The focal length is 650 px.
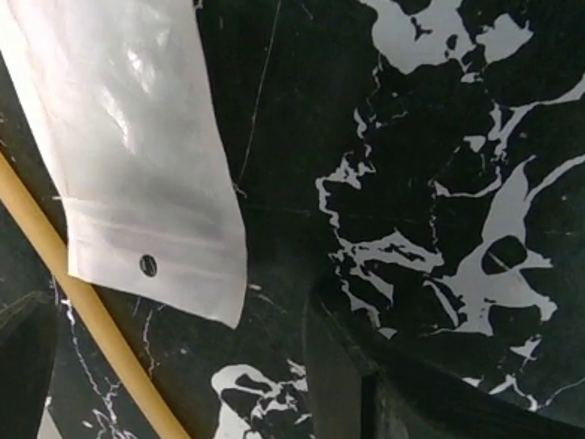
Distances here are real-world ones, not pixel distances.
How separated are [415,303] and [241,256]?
0.041m

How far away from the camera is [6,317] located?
11.9 centimetres

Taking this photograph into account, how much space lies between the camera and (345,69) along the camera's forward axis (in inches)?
4.72

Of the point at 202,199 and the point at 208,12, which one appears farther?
the point at 202,199

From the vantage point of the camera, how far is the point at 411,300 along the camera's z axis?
0.142 metres

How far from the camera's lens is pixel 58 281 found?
0.620 feet

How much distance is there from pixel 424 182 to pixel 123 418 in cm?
14.3

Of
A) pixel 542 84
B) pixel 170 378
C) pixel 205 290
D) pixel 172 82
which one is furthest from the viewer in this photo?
pixel 170 378

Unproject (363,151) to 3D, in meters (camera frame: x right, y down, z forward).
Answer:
(0.013, -0.013, 0.128)

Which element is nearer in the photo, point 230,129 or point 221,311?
point 230,129

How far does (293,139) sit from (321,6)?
2.7 centimetres

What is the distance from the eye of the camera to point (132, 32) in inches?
5.19

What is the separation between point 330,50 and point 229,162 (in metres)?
0.035

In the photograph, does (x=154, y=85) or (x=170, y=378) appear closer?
(x=154, y=85)

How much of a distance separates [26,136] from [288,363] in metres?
0.090

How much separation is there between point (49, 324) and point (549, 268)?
103mm

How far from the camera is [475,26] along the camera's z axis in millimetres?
108

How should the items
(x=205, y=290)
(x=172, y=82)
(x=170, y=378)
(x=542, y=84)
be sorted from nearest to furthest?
1. (x=542, y=84)
2. (x=172, y=82)
3. (x=205, y=290)
4. (x=170, y=378)

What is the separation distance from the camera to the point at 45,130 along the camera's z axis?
15.6 cm

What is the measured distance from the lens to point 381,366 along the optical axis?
9.7 centimetres

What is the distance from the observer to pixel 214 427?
0.196 m

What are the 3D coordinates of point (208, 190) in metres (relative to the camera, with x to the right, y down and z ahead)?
(-0.020, -0.007, 0.147)

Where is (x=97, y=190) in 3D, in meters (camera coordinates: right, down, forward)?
(-0.050, -0.007, 0.160)
